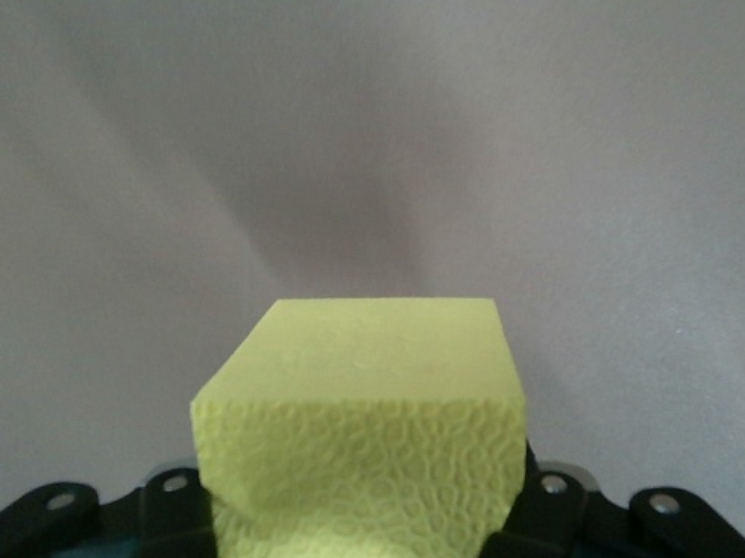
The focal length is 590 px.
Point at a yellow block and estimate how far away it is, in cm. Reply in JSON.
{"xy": [360, 426], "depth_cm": 10.7}
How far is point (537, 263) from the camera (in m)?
0.247
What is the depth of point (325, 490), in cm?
11.0
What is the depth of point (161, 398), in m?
0.285
